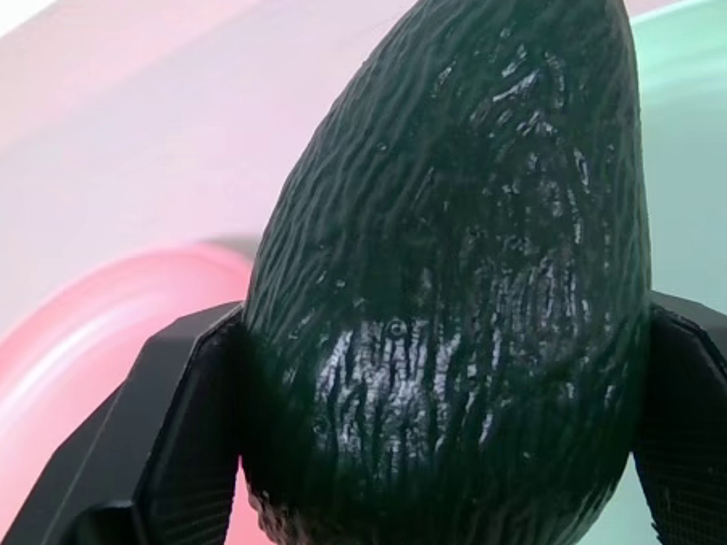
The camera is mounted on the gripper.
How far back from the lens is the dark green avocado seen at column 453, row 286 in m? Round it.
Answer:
0.07 meters
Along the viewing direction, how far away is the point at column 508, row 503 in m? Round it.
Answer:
0.07 meters
